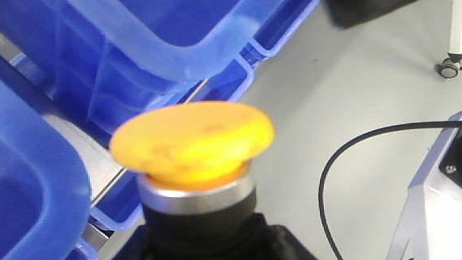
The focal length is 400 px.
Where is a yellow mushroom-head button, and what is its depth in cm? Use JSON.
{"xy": [192, 144], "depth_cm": 9.2}
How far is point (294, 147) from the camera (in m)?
1.165
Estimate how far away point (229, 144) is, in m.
0.093
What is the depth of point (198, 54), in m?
0.167
